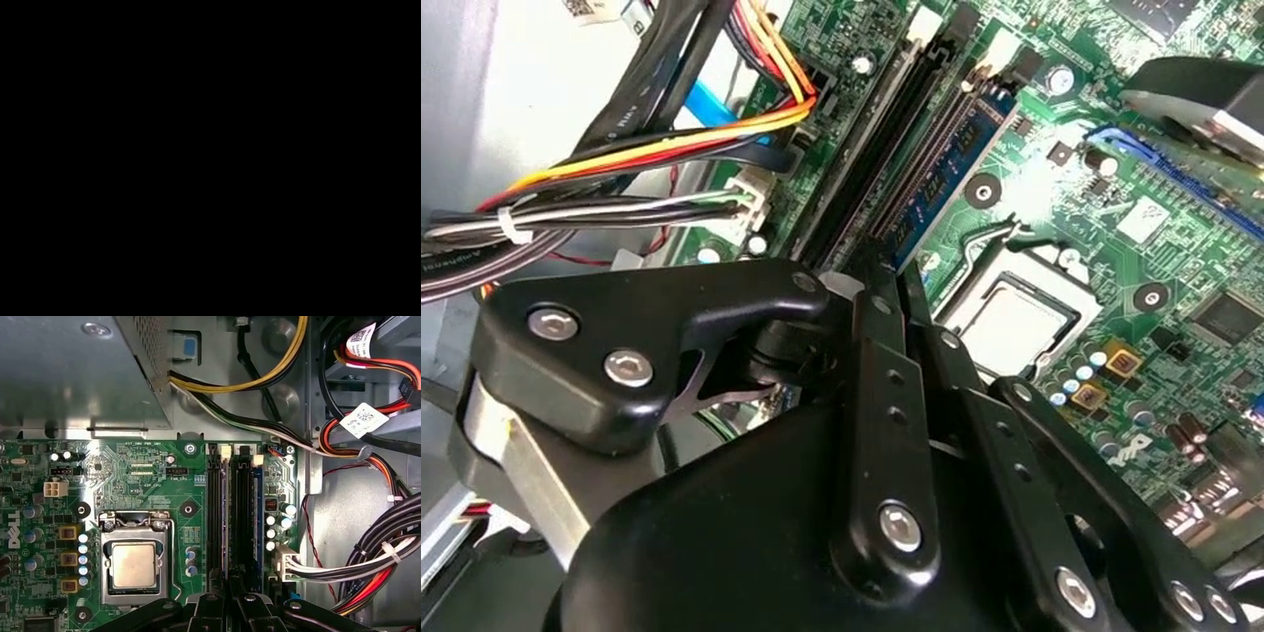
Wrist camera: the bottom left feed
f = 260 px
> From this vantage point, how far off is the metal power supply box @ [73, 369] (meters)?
Around 0.080 m.
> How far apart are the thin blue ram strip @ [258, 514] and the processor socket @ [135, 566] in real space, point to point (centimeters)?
Roughly 9.2 cm.
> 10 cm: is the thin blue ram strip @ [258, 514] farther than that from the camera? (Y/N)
Y.
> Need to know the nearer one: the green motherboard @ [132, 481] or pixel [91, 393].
Pixel [91, 393] sits closer.
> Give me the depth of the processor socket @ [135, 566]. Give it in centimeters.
18.0 cm, roughly.
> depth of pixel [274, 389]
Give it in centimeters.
Its depth is about 20.0 cm.
